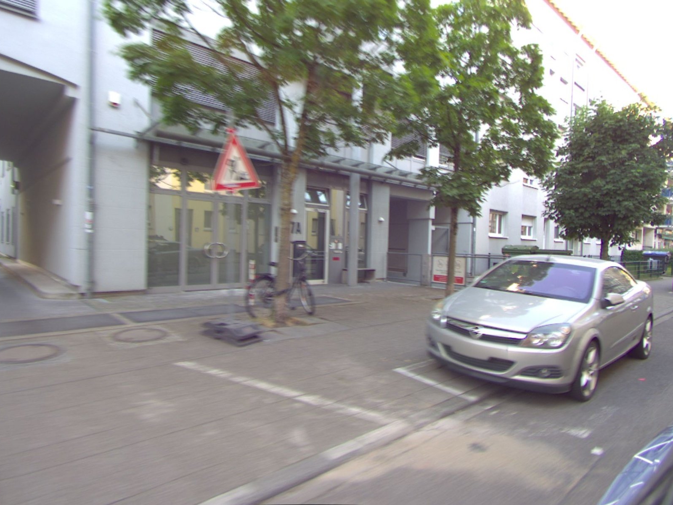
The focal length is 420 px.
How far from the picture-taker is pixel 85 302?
7.70 m

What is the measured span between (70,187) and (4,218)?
16452 mm

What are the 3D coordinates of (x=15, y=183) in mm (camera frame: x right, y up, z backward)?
(-13178, 2735, -16389)

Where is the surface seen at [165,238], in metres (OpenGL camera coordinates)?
(-4.11, 0.32, -9.79)

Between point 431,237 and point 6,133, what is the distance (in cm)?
1755

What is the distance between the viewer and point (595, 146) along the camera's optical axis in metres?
16.7

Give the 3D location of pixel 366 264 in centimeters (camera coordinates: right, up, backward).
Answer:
(102, -38, -1444)

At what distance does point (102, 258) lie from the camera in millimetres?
8740

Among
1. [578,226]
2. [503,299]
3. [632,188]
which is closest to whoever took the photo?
[503,299]

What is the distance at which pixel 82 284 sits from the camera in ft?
27.9

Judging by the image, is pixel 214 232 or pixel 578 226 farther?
pixel 578 226

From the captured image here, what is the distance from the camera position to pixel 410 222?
1788 cm

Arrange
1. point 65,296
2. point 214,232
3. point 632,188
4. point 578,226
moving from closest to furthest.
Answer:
point 65,296, point 214,232, point 632,188, point 578,226

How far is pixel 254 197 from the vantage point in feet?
37.6

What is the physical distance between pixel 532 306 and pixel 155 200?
828cm

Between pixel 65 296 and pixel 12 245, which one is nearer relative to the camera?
pixel 65 296

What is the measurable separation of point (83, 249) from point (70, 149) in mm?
2235

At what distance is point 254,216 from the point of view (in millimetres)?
11565

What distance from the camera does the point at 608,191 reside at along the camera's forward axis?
16.5 m

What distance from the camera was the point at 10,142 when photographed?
13669 millimetres

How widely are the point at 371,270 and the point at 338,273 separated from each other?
1.37m

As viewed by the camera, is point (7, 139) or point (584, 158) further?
point (584, 158)

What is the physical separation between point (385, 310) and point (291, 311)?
196cm
